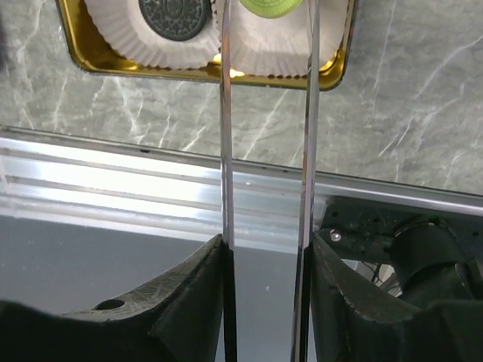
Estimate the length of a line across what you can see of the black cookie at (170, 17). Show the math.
True size: about 4.4 cm
Opposite edges: (143, 17), (208, 17)
Size in the image = 208 - 143 = 65 px
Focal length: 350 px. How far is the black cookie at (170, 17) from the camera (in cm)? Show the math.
Depth = focal length * true size / size in the image = 350 * 4.4 / 65 = 23.7 cm
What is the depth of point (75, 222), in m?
0.35
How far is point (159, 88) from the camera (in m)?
0.27
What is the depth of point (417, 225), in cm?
31.9
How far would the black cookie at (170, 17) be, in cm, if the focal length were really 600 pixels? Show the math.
Depth = focal length * true size / size in the image = 600 * 4.4 / 65 = 40.6 cm
